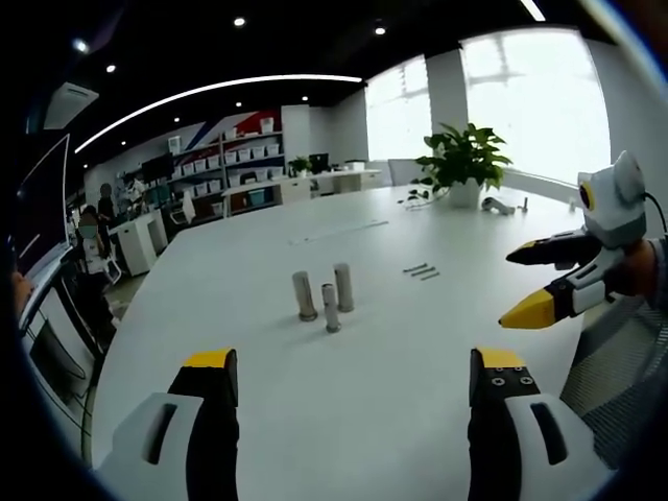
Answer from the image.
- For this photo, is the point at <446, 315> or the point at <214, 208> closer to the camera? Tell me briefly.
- Going with the point at <446, 315>.
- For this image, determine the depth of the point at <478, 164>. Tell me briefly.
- 2 feet.
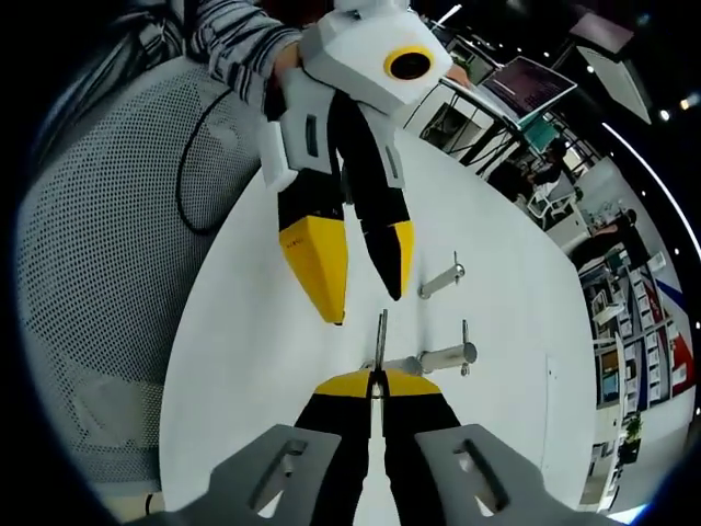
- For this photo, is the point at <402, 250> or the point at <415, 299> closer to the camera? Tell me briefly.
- Going with the point at <402, 250>.
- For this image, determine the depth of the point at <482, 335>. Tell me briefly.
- 1 foot.
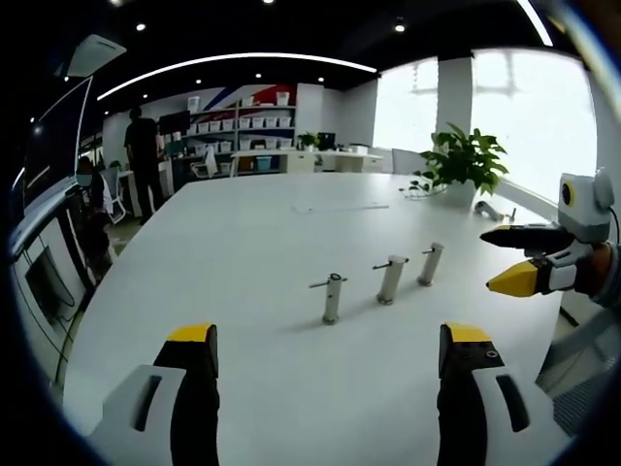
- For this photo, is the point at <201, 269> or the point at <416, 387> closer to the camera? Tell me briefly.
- Going with the point at <416, 387>.
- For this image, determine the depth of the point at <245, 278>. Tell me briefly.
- 1 foot.
